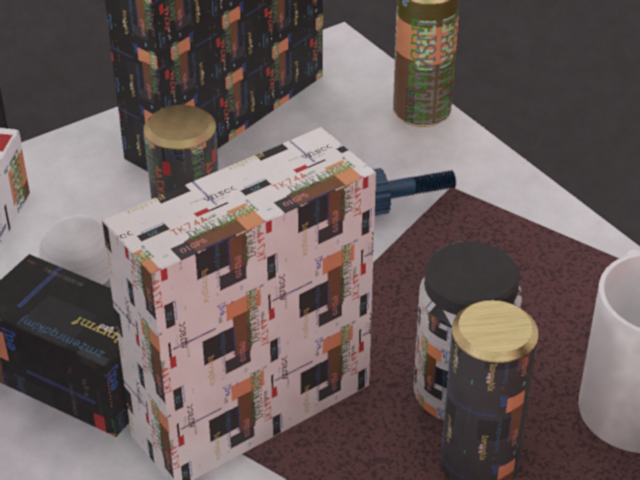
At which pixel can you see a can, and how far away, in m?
(488,391), 0.843 m

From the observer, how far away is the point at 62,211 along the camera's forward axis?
3.742 feet

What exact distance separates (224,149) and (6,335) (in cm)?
32.3

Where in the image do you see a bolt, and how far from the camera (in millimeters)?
(408,187), 1122 millimeters

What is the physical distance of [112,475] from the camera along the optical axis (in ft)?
3.048

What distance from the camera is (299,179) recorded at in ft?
2.797

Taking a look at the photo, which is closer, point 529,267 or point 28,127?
point 529,267

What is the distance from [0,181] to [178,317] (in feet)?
1.078

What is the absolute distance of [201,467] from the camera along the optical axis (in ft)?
3.016

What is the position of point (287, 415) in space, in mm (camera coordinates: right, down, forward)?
(-22, 121, 946)

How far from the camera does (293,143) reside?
881 mm

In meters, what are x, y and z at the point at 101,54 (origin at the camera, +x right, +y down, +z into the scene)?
(-0.459, -0.390, 2.880)

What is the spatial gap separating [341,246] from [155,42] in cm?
29.0

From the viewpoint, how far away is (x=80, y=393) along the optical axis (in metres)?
0.944

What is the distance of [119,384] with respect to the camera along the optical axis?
0.932 meters

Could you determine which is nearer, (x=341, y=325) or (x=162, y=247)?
(x=162, y=247)

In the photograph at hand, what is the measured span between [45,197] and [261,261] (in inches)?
14.70

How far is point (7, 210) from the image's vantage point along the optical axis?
1.111 metres

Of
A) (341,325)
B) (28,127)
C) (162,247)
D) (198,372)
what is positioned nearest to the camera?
(162,247)
